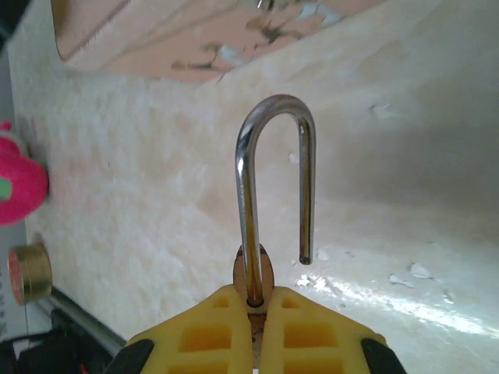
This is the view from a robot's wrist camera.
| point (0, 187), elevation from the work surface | 5.9 cm |
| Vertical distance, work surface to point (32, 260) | 2.3 cm |
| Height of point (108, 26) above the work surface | 8.6 cm |
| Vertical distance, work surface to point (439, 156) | 0.0 cm |
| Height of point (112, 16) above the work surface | 8.7 cm |
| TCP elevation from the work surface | 8.0 cm |
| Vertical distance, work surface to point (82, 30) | 8.7 cm |
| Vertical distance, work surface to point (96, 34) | 8.7 cm |
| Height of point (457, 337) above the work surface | 0.0 cm |
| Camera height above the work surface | 14.7 cm |
